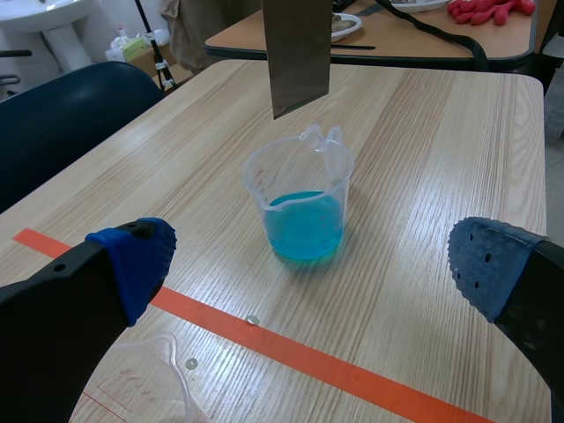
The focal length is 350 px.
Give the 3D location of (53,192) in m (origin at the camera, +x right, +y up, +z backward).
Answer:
(-0.315, 0.036, -0.468)

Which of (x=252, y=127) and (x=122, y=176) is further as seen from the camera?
(x=252, y=127)

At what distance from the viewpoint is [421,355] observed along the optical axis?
25.0 centimetres

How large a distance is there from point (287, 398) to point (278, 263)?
0.12 metres

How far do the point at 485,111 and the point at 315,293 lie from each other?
36.4 centimetres

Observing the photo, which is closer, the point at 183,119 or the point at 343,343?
the point at 343,343

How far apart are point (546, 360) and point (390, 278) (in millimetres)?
228

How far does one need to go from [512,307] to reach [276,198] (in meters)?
0.28

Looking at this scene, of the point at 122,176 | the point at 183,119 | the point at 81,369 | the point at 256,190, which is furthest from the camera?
the point at 183,119

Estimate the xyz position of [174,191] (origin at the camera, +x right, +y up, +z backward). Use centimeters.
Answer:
(-13.7, 3.4, -43.2)

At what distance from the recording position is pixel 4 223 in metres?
0.43

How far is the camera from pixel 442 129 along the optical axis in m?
0.45

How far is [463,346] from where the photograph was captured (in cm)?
25.0

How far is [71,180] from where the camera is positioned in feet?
1.59

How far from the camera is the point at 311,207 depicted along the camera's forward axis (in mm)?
279

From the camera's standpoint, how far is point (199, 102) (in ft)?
2.00

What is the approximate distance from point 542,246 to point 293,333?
22.5cm

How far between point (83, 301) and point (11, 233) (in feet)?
1.45

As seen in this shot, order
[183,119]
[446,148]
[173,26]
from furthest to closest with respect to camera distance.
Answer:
[173,26] → [183,119] → [446,148]

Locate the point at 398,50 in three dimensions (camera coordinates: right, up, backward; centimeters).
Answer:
(21.4, 31.5, -64.3)

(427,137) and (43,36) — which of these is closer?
(427,137)

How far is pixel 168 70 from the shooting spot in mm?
1862

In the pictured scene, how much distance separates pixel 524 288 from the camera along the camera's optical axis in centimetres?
7.6
